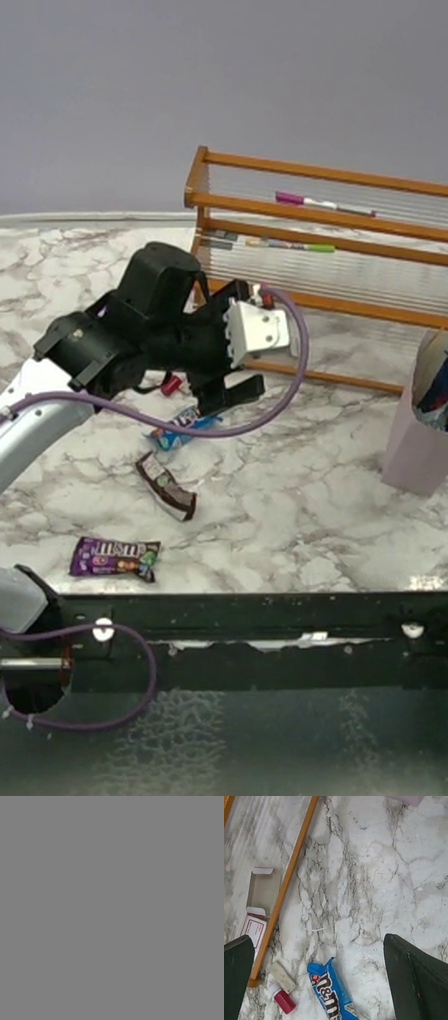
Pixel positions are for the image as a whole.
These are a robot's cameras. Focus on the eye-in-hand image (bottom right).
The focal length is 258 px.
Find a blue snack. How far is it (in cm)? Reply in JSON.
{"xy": [335, 999], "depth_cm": 36.0}
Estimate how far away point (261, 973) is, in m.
0.43
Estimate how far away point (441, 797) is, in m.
0.39
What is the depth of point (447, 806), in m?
0.38
